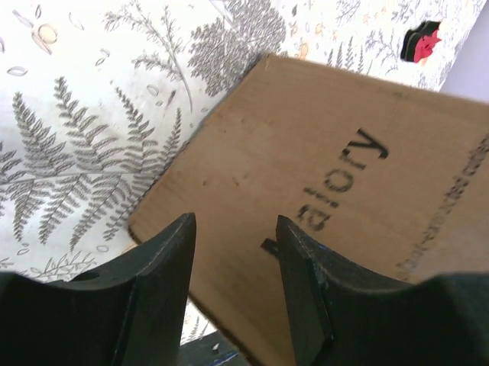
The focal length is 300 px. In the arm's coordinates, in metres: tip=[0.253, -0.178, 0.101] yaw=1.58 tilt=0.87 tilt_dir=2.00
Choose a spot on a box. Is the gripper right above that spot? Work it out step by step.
Box: pixel (370, 162)
Going straight down, the gripper lands at: (144, 167)
Gap right in the picture: about 0.053 m
Gap up in the picture: about 0.028 m
Picture right, in the arm's axes = (cos(yaw), sin(yaw)) = (cos(1.58), sin(1.58)) = (-0.009, 1.000)
Picture up, in the arm's axes = (-sin(yaw), cos(yaw)) = (-1.000, -0.009)
Move = gap right * picture right + gap up * picture up = 0.053 * (-0.009, 1.000) + 0.028 * (-1.000, -0.009) = (-0.028, 0.053) m
New position = tip + move = (0.253, -0.178) + (-0.028, 0.053) = (0.225, -0.125) m
Distance to move = sqrt((-0.028)^2 + 0.053^2) = 0.060 m
Lined up (within 0.02 m)? 0.060 >= 0.02, so no
